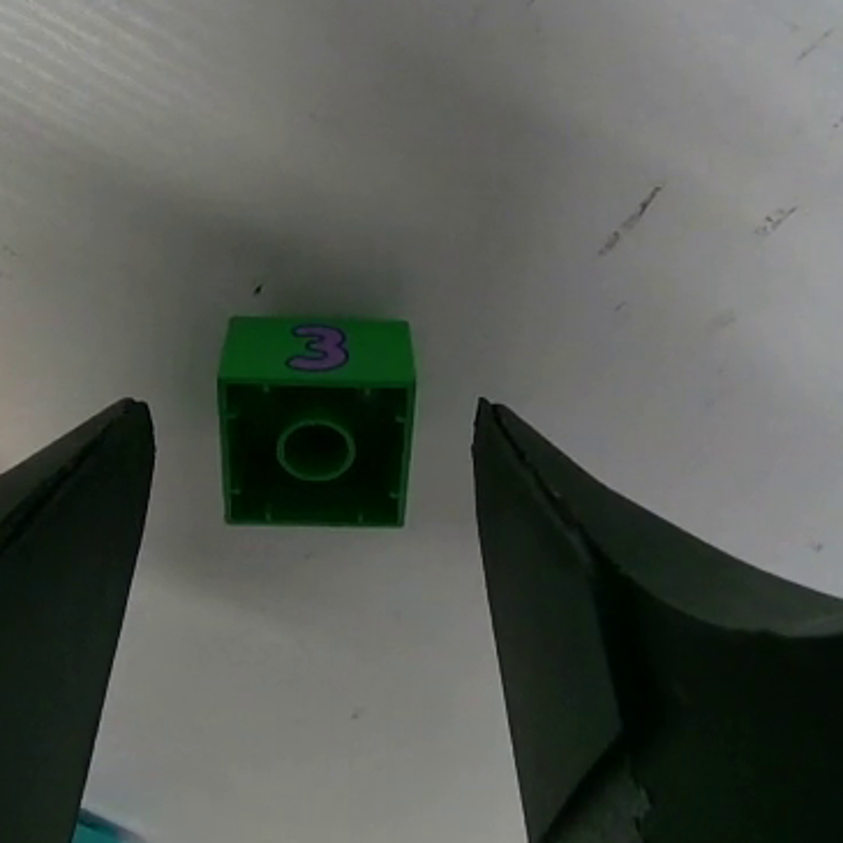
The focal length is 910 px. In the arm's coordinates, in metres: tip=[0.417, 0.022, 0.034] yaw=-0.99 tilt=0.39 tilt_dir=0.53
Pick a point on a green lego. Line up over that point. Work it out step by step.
Green lego: pixel (315, 391)
Spot straight below the gripper: (311, 413)
Gap right in the picture ≈ 0.000 m
Gap up in the picture ≈ 0.004 m
Picture right, in the arm's axes = (cos(yaw), sin(yaw)) = (cos(-0.99), sin(-0.99)) = (0.549, -0.836)
Picture up, in the arm's axes = (-sin(yaw), cos(yaw)) = (0.836, 0.549)
Move = gap right · picture right + gap up · picture up = 0.000 · (0.549, -0.836) + 0.004 · (0.836, 0.549) = (0.003, 0.002) m
Goal = tip + move = (0.417, 0.022) + (0.003, 0.002) = (0.420, 0.024) m
Distance to move = √(0.003² + 0.002²) = 0.004 m
Lined up before the move (within 0.02 m)? 0.004 < 0.02, so yes
